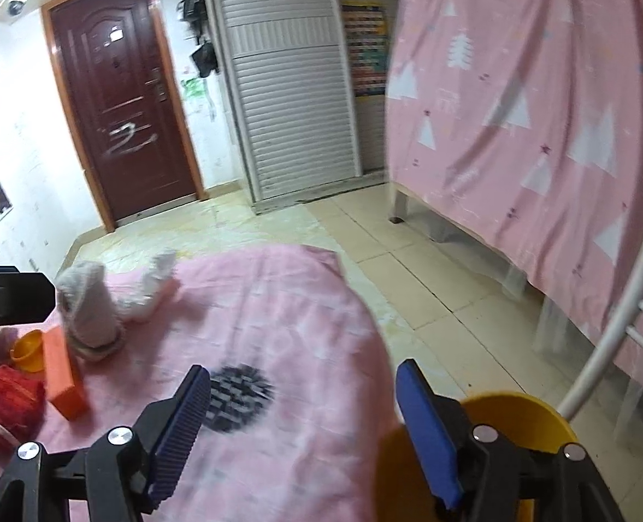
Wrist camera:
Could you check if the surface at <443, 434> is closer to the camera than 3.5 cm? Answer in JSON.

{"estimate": false}

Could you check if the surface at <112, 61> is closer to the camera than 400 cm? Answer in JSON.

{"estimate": true}

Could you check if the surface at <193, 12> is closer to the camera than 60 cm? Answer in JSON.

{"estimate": false}

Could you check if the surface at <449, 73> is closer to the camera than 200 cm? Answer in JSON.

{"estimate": true}

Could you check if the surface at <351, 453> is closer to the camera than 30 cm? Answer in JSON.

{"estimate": true}

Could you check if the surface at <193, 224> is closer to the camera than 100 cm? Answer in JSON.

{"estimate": false}

